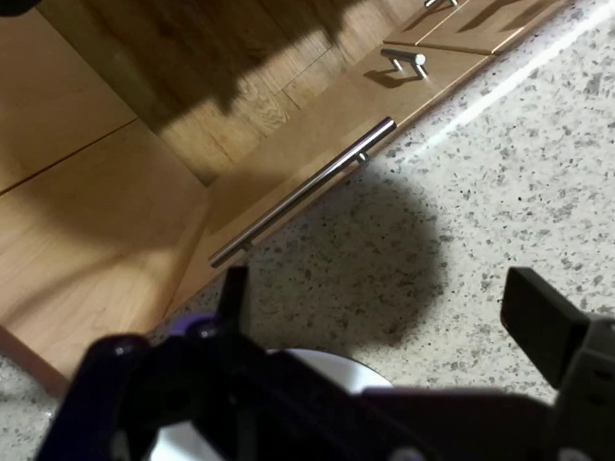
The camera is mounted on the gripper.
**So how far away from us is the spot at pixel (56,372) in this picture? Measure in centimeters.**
Approximately 44.4 centimeters.

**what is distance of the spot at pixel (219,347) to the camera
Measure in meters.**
Approximately 0.108 meters.

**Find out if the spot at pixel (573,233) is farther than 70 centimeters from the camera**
No.

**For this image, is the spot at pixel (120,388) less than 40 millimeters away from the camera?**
No.

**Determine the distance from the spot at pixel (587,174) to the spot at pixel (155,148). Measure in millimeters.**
Approximately 920 millimeters.

